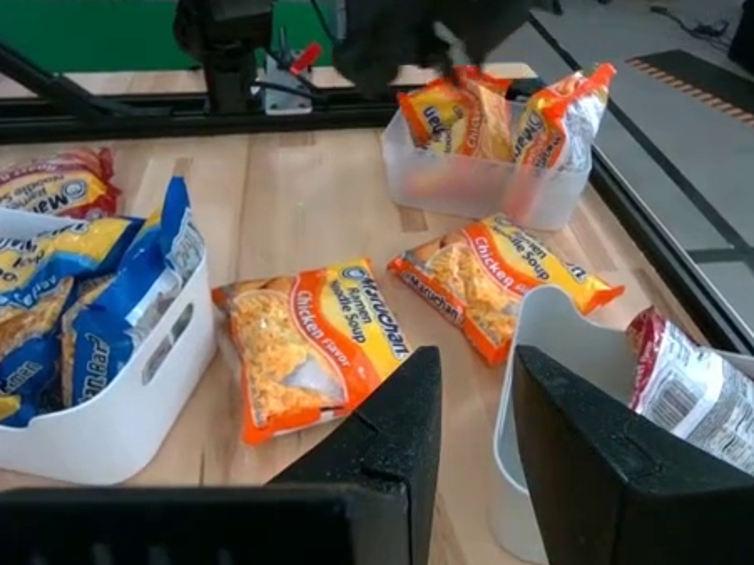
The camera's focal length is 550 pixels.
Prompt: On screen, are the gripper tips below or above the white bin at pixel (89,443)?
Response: Above.

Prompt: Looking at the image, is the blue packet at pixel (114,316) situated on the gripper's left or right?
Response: Left.

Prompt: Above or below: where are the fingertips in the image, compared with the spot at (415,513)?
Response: Above.

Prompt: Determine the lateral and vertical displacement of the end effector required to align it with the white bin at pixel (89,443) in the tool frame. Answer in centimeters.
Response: Left by 18.5 centimeters, down by 11.3 centimeters.

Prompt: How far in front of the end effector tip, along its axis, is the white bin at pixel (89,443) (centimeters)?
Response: 12.9 centimeters.

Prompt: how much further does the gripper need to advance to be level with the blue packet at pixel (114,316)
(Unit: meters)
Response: 0.130 meters.

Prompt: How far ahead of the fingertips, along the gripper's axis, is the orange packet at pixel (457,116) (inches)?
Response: 17.5 inches.

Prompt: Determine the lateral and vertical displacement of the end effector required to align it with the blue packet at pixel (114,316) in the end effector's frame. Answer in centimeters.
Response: Left by 15.8 centimeters, down by 4.4 centimeters.

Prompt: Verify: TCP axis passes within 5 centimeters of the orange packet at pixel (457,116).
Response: Yes.

